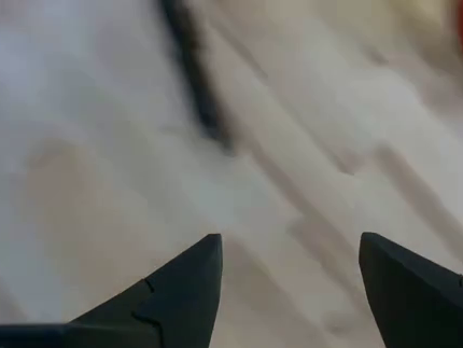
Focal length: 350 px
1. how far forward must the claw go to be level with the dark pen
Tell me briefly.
Close to 189 mm.
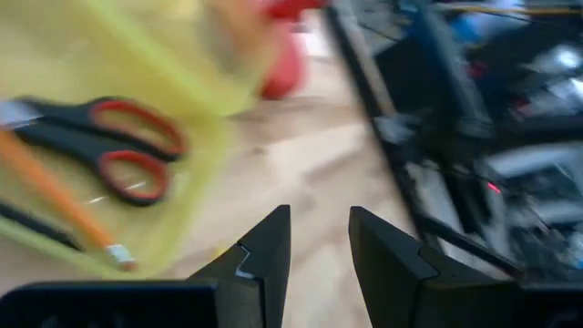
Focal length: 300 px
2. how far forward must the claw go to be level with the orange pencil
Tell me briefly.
Close to 59 mm.
